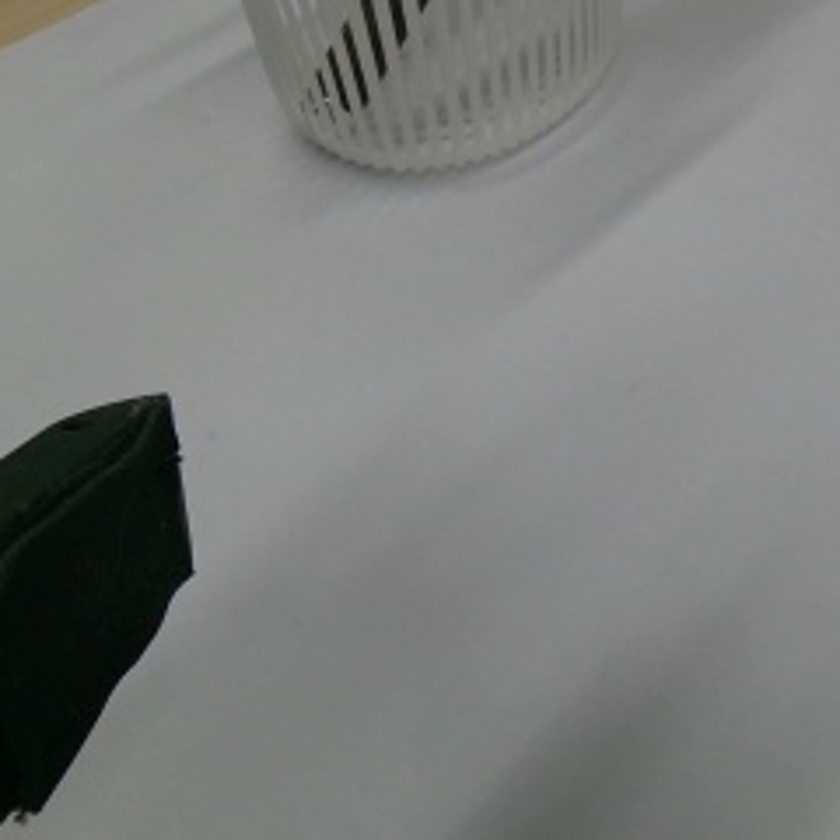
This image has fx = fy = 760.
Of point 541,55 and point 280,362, point 541,55 is higher.
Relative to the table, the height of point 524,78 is 25 mm.
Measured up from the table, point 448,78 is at 35 mm.
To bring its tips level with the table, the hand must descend 69 mm.
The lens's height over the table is 164 mm.
